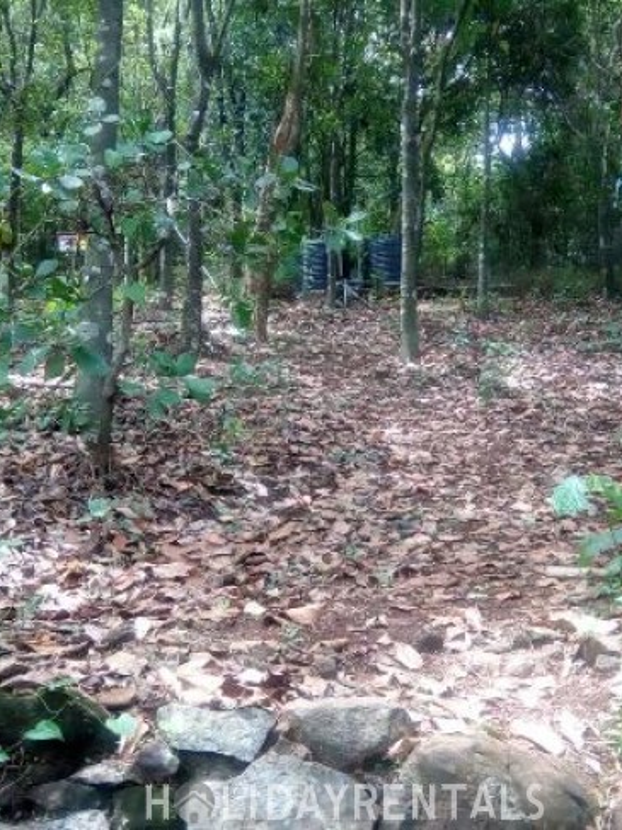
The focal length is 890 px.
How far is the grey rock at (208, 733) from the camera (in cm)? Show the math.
Opposite edges: (155, 723), (272, 731)
Physical size ≈ 34.6 cm
Apparent size = √((272 − 155)² + (731 − 723)²) = 117 px
Depth = focal length × physical size / apparent size = 890 × 34.6 / 117 = 263.2 cm
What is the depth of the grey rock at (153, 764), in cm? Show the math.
Opposite edges: (132, 762), (180, 762)
Physical size ≈ 13.6 cm
Apparent size = 180 − 132 = 48 px
Depth = focal length × physical size / apparent size = 890 × 13.6 / 48 = 252.2 cm
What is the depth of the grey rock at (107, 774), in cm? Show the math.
Opposite edges: (72, 779), (131, 762)
Physical size ≈ 17.3 cm
Apparent size = √((131 − 72)² + (779 − 762)²) = 61 px
Depth = focal length × physical size / apparent size = 890 × 17.3 / 61 = 252.4 cm
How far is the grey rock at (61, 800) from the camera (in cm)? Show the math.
Opposite edges: (31, 803), (99, 791)
Physical size ≈ 19.3 cm
Apparent size = √((99 − 31)² + (803 − 791)²) = 69 px
Depth = focal length × physical size / apparent size = 890 × 19.3 / 69 = 248.9 cm
